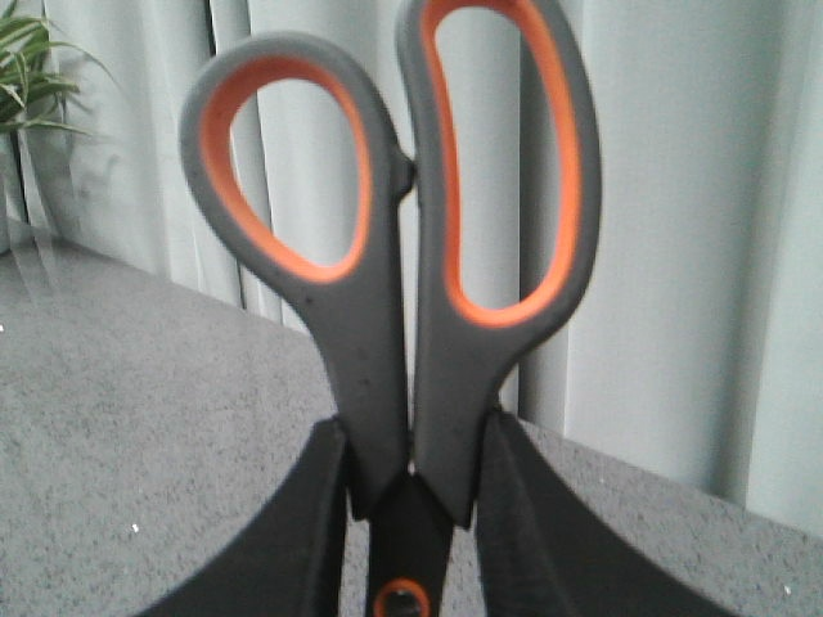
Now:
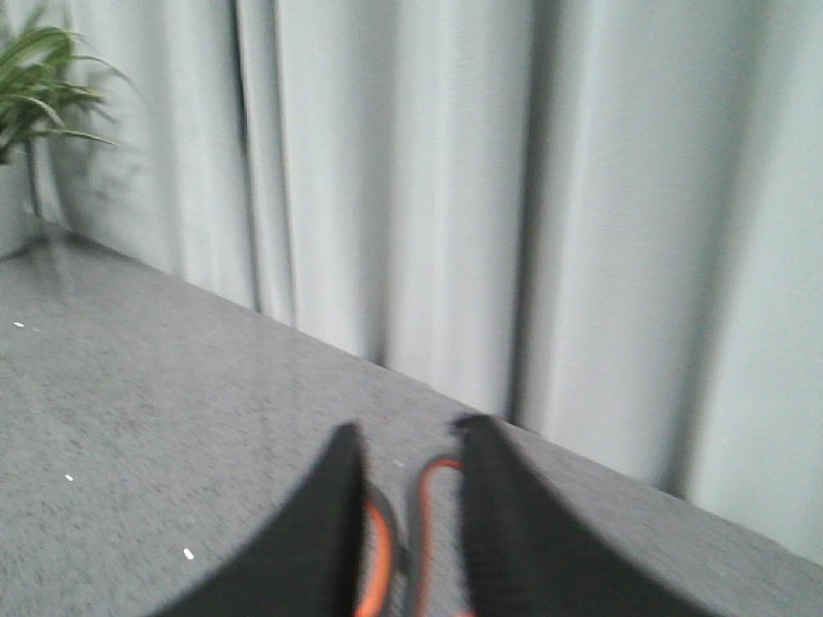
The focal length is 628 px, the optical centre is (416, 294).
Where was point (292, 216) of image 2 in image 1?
[273, 194]
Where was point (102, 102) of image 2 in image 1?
[77, 91]
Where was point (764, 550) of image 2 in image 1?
out of view
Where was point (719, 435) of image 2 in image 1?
[774, 419]
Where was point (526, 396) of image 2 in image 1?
[538, 386]
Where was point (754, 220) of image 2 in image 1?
[809, 145]
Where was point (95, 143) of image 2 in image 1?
[73, 136]
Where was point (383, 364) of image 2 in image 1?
hidden
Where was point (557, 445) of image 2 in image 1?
[575, 441]
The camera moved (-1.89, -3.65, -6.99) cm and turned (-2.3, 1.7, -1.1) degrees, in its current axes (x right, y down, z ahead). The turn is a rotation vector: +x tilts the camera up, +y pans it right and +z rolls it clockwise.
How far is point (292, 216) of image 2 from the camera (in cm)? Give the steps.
Same point in image 1: (273, 194)
Lens distortion: small
With the camera's turn undone = (273, 194) rotated by (2.3, -1.7, 1.1) degrees = (254, 164)
Disparity in y = 164 − 216 = -52 px
Pixels from centre = 164 − 294 = -130 px
Depth = (focal length × move down − pixels from centre × move ahead) / disparity = (628 × (-3.65) − (-130) × (-6.99)) / (-52) = (-2292.2 − 908.7) / (-52) = -3200.9 / (-52) = 61.6 cm
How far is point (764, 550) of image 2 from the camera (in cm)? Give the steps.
Same point in image 1: out of view, so can't triangulate
Depth by eye ≈ 40.1 cm
